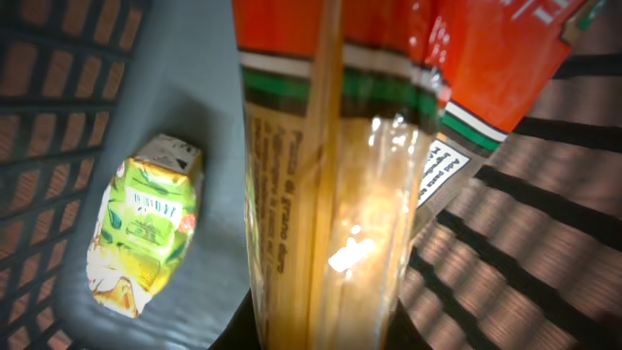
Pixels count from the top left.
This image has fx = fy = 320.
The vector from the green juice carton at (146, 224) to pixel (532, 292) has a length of 231 millimetres.
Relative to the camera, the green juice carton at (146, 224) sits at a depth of 220 millimetres.
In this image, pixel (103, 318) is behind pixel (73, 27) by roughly 130 millimetres.
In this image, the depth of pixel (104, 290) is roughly 229 millimetres.
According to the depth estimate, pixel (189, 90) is 241 millimetres from the camera.
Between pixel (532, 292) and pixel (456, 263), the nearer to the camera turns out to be pixel (532, 292).
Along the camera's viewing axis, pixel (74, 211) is 252 millimetres out.
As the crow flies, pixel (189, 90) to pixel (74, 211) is 136 millimetres.
